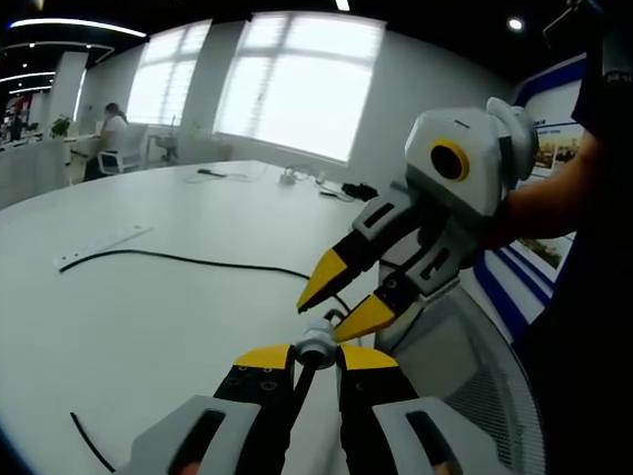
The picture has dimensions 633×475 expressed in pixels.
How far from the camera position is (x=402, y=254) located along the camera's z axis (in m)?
2.437

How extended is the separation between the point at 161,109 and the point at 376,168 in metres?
3.443

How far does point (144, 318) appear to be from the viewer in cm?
26.9

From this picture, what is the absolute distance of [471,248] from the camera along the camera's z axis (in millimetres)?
134

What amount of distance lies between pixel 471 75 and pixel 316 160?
6.570 feet

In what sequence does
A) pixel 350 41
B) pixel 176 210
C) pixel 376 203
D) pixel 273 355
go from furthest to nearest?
pixel 350 41
pixel 176 210
pixel 376 203
pixel 273 355

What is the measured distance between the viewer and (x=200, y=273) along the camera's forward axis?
0.420 meters

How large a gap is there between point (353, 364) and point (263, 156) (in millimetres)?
2762

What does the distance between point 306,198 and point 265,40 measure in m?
2.506

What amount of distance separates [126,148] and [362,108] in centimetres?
291.3

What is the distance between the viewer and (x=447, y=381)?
22.9 centimetres

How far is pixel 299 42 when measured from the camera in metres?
2.039

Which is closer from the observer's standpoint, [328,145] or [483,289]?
[483,289]

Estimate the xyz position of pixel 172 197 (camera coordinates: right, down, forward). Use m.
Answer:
(-0.522, -0.147, 0.735)

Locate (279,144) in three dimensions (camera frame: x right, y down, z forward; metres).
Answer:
(-0.414, -1.061, 2.501)

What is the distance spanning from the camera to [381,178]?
89.31 inches

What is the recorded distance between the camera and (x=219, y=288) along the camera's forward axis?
0.398 meters

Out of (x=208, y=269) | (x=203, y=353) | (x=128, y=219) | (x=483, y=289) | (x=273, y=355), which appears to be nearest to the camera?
(x=273, y=355)

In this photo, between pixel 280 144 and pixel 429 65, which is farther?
pixel 280 144

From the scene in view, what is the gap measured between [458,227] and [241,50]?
3382 millimetres

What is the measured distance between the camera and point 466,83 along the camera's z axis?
5.423ft

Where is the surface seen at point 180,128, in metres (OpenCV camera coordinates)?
(-1.999, -1.617, 2.786)

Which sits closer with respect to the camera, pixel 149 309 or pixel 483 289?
pixel 149 309
